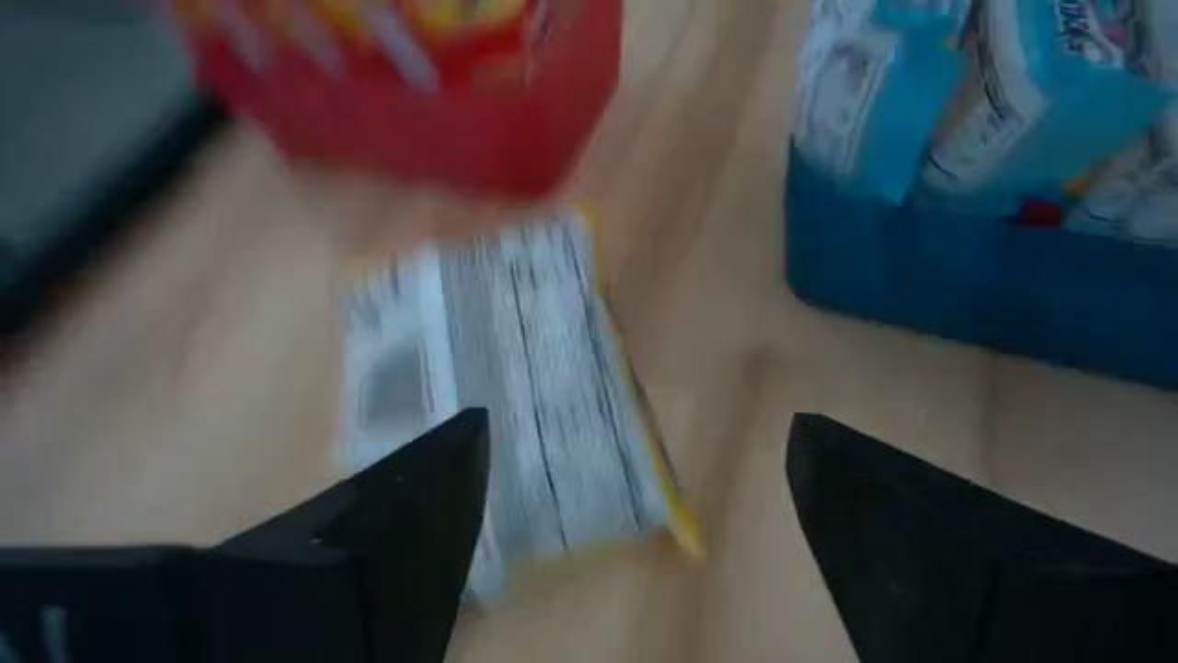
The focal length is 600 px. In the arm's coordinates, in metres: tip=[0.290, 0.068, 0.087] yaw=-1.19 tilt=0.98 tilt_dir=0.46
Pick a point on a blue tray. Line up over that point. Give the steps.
Blue tray: at (1057, 295)
Spot straight below the gripper: (660, 578)
Offset right in the image ≈ 0.124 m
Offset up in the image ≈ 0.065 m
Image right, in the arm's axes = (cos(yaw), sin(yaw)) = (cos(-1.19), sin(-1.19)) = (0.372, -0.928)
Image up, in the arm's axes = (-sin(yaw), cos(yaw)) = (0.928, 0.372)
Move = offset right · image right + offset up · image up = 0.124 · (0.372, -0.928) + 0.065 · (0.928, 0.372) = (0.106, -0.091) m
Goal = tip + move = (0.290, 0.068) + (0.106, -0.091) = (0.396, -0.023) m
Distance to move = √(0.106² + (-0.091)²) = 0.140 m
Lined up before the move (within 0.02 m)? 0.140 ≥ 0.02, so no
